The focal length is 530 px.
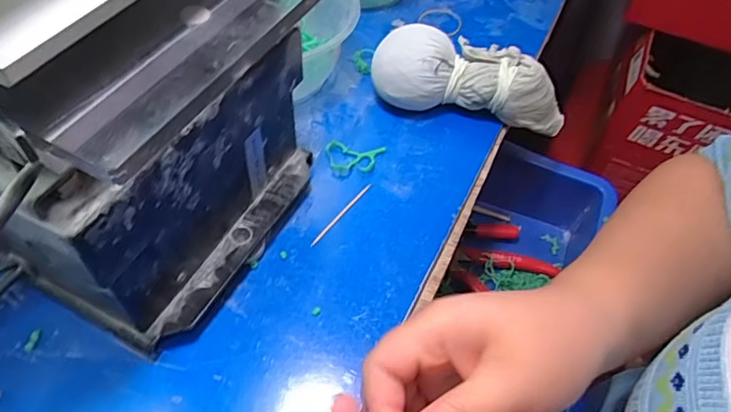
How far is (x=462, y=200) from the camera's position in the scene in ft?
1.153

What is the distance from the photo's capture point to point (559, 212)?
0.501 m

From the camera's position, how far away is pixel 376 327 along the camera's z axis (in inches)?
11.53

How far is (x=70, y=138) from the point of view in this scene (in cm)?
16.3

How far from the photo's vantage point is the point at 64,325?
28.4cm

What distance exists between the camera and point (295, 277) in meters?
0.311

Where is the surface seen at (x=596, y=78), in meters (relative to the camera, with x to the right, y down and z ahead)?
(0.350, -0.193, 0.797)

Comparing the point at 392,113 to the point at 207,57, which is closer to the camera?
the point at 207,57

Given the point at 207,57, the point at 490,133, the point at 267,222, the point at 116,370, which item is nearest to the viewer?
the point at 207,57

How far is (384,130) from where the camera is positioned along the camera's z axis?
1.263 feet

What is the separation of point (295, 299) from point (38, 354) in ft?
0.447

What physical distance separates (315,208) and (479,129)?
142 mm

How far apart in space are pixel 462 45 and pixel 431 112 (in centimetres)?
5.2

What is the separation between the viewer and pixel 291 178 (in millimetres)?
336

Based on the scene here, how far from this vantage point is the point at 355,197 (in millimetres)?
346

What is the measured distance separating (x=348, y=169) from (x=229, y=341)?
13.8 centimetres

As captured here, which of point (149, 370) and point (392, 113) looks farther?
point (392, 113)

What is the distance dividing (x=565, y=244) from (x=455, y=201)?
203mm

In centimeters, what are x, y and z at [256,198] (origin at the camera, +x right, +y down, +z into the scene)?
(-6.7, -0.5, 32.4)

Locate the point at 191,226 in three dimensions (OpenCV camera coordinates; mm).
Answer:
(-89, 10, 269)

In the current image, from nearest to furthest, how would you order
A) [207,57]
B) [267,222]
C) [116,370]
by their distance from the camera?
1. [207,57]
2. [116,370]
3. [267,222]

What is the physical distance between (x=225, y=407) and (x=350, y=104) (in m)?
0.232

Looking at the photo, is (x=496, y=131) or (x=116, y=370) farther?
(x=496, y=131)
